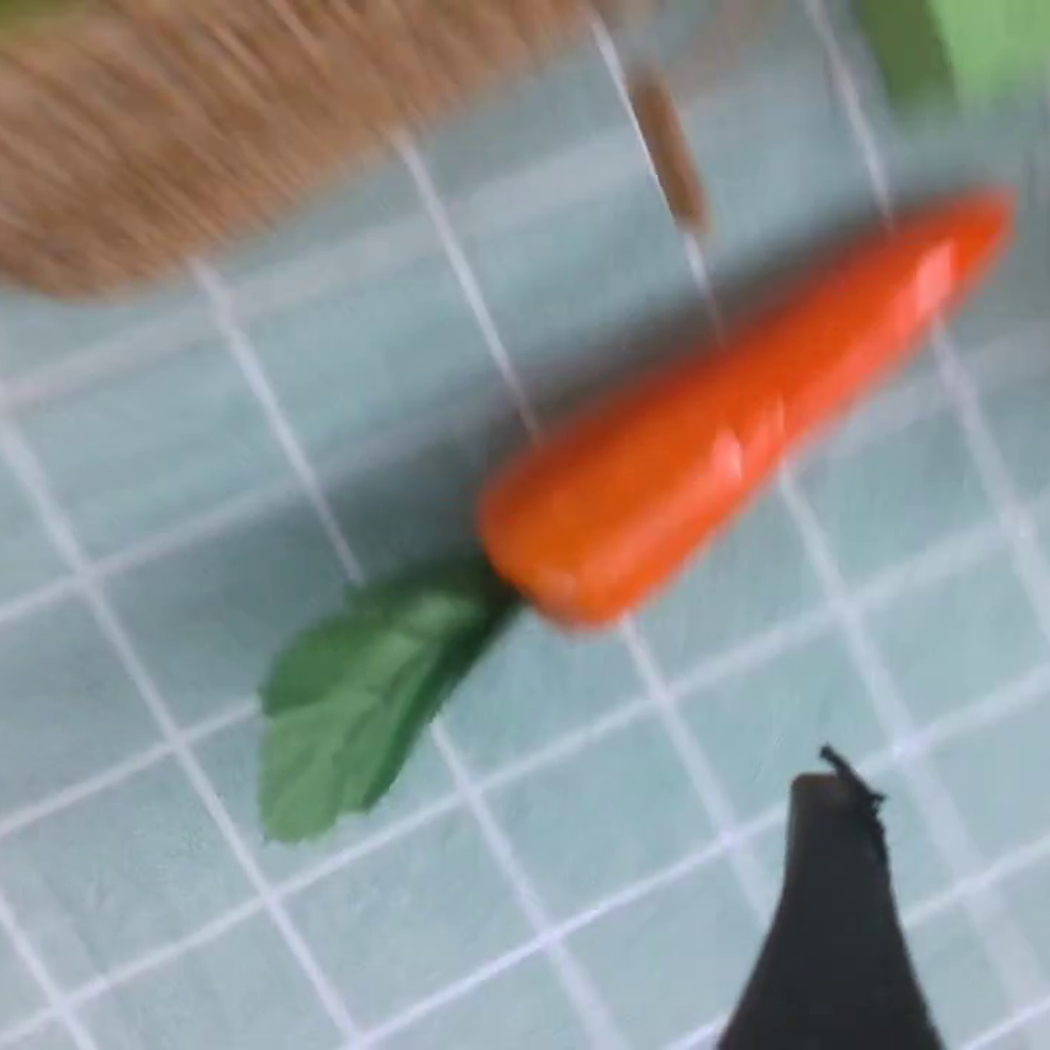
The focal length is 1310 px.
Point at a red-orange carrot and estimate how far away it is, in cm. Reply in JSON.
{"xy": [610, 500], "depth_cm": 25.4}
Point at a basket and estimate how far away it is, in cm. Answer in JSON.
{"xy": [45, 162], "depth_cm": 19.0}
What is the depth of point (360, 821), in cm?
28.4
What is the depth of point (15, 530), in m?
0.27
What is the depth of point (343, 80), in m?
0.22
